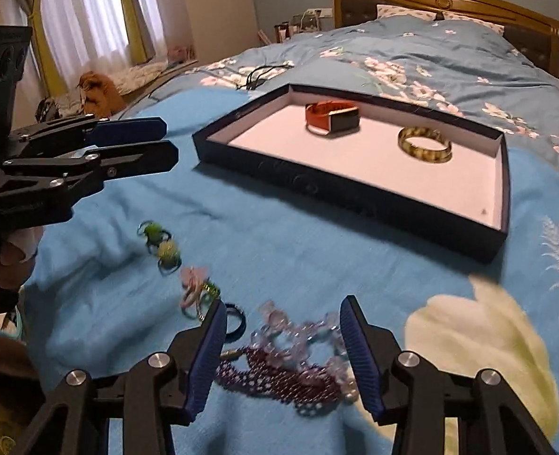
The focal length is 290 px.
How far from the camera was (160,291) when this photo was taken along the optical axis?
187 mm

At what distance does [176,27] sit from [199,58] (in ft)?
1.348

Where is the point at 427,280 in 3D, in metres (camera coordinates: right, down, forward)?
(0.095, 0.033, 0.167)

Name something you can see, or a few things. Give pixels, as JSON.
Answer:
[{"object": "beaded bracelets", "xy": [294, 368]}, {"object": "dark ring", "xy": [235, 321]}]

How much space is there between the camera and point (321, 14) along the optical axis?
6.717ft

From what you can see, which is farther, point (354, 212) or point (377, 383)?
point (354, 212)

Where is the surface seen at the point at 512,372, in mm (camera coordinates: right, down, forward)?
(132, 81, 108)

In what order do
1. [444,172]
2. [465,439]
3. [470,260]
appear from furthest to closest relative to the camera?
1. [444,172]
2. [470,260]
3. [465,439]

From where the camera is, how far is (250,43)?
2.560m

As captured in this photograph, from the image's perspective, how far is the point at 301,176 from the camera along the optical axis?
0.747 ft

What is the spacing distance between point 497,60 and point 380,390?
1564mm

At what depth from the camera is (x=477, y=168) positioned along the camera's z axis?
246 mm

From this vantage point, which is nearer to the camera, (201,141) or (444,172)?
(444,172)

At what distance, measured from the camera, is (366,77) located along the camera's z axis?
59.9 cm

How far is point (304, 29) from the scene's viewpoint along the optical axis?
217.1 cm

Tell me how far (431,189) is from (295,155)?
13.8cm

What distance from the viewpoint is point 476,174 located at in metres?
0.239

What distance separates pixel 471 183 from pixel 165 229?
0.283 m
